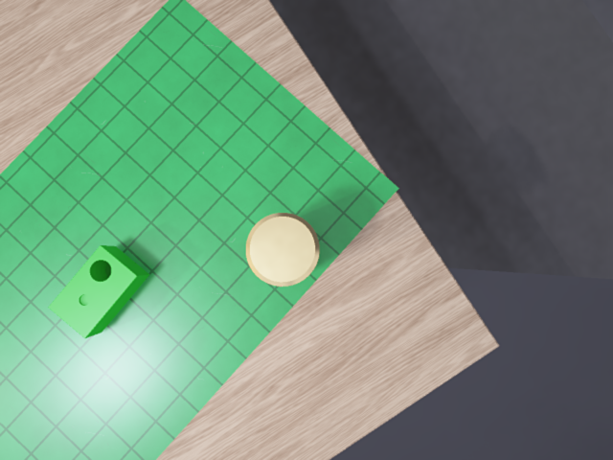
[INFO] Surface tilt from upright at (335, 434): 90°
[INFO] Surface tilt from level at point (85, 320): 0°
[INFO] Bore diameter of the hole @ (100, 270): 2.4 cm
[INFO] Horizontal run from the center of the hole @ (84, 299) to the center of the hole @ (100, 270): 3.6 cm
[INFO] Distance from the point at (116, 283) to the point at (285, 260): 21.0 cm
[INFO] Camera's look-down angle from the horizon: 86°
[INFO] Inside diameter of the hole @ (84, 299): 1.2 cm
